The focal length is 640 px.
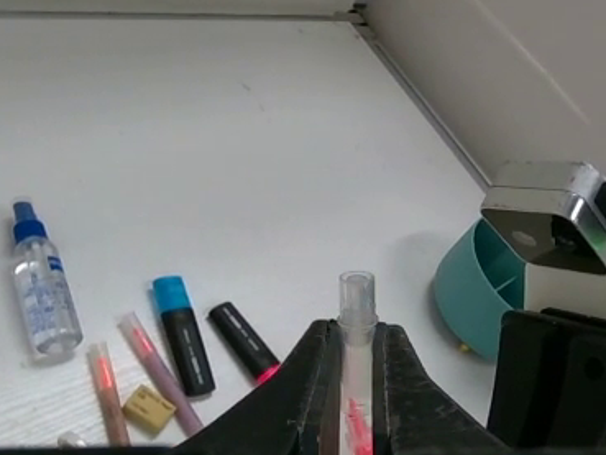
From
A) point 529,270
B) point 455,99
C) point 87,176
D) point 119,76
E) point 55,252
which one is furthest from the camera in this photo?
point 455,99

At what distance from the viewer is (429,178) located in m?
0.83

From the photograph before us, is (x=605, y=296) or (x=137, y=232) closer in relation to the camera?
(x=605, y=296)

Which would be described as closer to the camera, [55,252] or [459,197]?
[55,252]

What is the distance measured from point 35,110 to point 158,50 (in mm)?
176

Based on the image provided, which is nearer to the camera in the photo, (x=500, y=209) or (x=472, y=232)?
(x=500, y=209)

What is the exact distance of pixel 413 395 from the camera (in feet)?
0.31

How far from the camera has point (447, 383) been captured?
627mm

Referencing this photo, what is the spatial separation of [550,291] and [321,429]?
0.18 metres

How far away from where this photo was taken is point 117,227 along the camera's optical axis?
0.58 m

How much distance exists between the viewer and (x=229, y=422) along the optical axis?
88 mm

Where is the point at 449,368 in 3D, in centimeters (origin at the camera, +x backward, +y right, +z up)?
(-64.1, 15.0, -14.5)

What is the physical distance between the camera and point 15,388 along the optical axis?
18.33 inches

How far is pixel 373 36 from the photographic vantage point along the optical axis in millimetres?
997

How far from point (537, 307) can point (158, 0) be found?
679mm

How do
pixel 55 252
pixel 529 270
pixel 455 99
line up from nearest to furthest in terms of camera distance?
pixel 529 270 → pixel 55 252 → pixel 455 99

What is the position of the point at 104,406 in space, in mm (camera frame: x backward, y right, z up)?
(-477, -142, -130)

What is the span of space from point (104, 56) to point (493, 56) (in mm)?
501

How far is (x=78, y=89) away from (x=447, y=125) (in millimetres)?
526

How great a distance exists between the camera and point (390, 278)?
0.68 meters

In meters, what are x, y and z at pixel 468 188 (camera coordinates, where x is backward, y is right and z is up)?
(-0.850, 0.223, 0.053)

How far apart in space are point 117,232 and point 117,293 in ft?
0.20

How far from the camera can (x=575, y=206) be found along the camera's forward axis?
204mm
